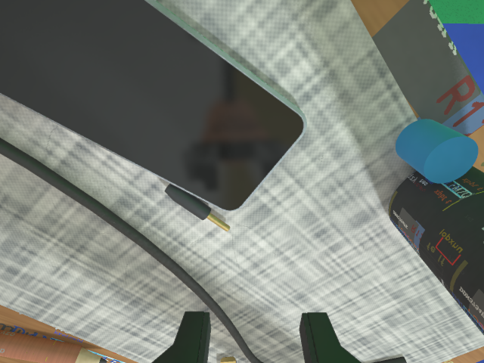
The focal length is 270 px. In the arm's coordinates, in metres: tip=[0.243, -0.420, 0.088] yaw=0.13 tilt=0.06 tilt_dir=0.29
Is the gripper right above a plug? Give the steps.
Plug: at (193, 206)
Where the gripper would land: (246, 222)
Offset right in the image: about -0.031 m
Offset up in the image: about 0.020 m
Image right, in the arm's axes = (cos(yaw), sin(yaw)) = (cos(0.13), sin(0.13)) = (0.992, 0.130)
Image up, in the arm's axes = (-sin(yaw), cos(yaw)) = (-0.130, 0.992)
Move = offset right * image right + offset up * image up = -0.031 * (0.992, 0.130) + 0.020 * (-0.130, 0.992) = (-0.033, 0.016) m
Goal = tip + move = (0.243, -0.420) + (-0.033, 0.016) = (0.210, -0.404) m
Distance to move = sqrt((-0.033)^2 + 0.016^2) = 0.037 m
Lined up (within 0.02 m)? 0.037 >= 0.02, so no
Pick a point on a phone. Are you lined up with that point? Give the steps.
Phone: at (147, 93)
Where the gripper would land: (246, 222)
Offset right in the image: about -0.046 m
Offset up in the image: about 0.083 m
Image right, in the arm's axes = (cos(yaw), sin(yaw)) = (cos(0.13), sin(0.13)) = (0.992, 0.130)
Image up, in the arm's axes = (-sin(yaw), cos(yaw)) = (-0.130, 0.992)
Move = offset right * image right + offset up * image up = -0.046 * (0.992, 0.130) + 0.083 * (-0.130, 0.992) = (-0.056, 0.076) m
Goal = tip + move = (0.243, -0.420) + (-0.056, 0.076) = (0.187, -0.344) m
Distance to move = sqrt((-0.056)^2 + 0.076^2) = 0.094 m
Lined up (within 0.02 m)? 0.094 >= 0.02, so no
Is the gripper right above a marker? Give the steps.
Marker: at (44, 349)
Where the gripper would land: (246, 222)
Offset right in the image: about -0.161 m
Offset up in the image: about -0.115 m
Image right, in the arm's axes = (cos(yaw), sin(yaw)) = (cos(0.13), sin(0.13)) = (0.992, 0.130)
Image up, in the arm's axes = (-sin(yaw), cos(yaw)) = (-0.130, 0.992)
Move = offset right * image right + offset up * image up = -0.161 * (0.992, 0.130) + (-0.115) * (-0.130, 0.992) = (-0.145, -0.135) m
Goal = tip + move = (0.243, -0.420) + (-0.145, -0.135) = (0.098, -0.555) m
Distance to move = sqrt((-0.145)^2 + (-0.135)^2) = 0.198 m
Lined up (within 0.02 m)? 0.198 >= 0.02, so no
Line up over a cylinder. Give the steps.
Cylinder: at (436, 150)
Where the gripper would land: (246, 222)
Offset right in the image: about 0.084 m
Offset up in the image: about 0.060 m
Image right, in the arm's axes = (cos(yaw), sin(yaw)) = (cos(0.13), sin(0.13)) = (0.992, 0.130)
Image up, in the arm's axes = (-sin(yaw), cos(yaw)) = (-0.130, 0.992)
Move = offset right * image right + offset up * image up = 0.084 * (0.992, 0.130) + 0.060 * (-0.130, 0.992) = (0.076, 0.070) m
Goal = tip + move = (0.243, -0.420) + (0.076, 0.070) = (0.319, -0.350) m
Distance to move = sqrt(0.076^2 + 0.070^2) = 0.103 m
Lined up before the move (within 0.02 m)? 0.103 >= 0.02, so no
